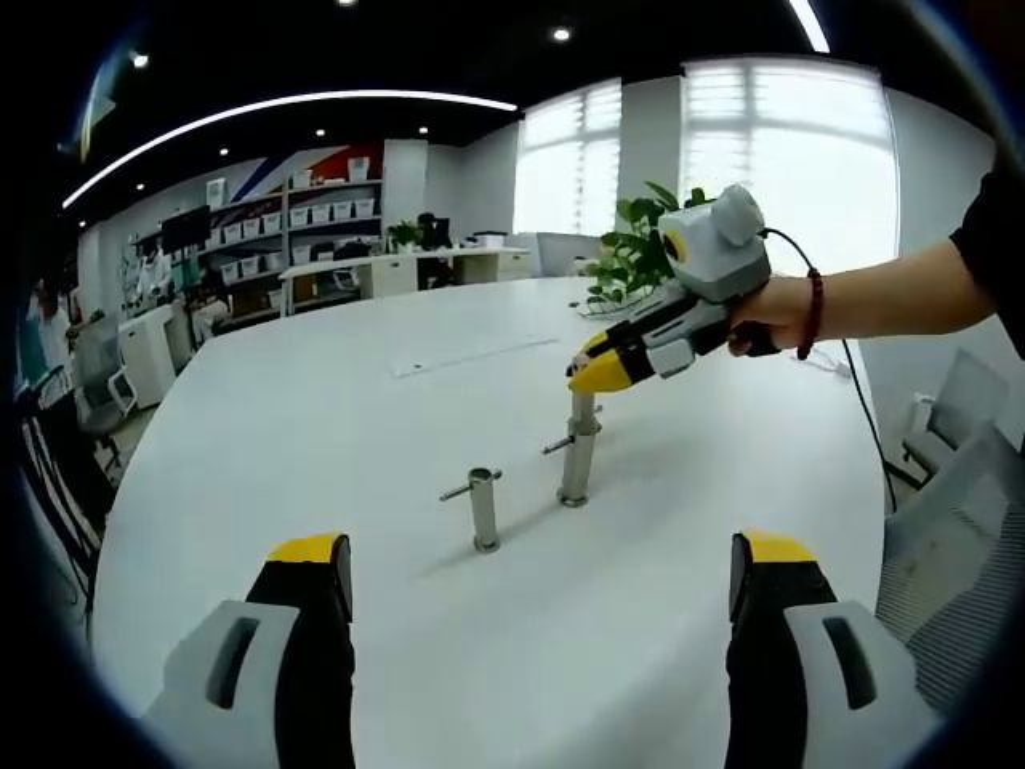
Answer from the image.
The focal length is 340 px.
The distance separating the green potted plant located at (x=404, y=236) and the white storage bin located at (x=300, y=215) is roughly 234.4 cm.
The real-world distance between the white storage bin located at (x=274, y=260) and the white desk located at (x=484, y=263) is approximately 324.7 cm.
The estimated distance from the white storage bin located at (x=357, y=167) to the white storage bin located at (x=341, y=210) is 75.9 cm.
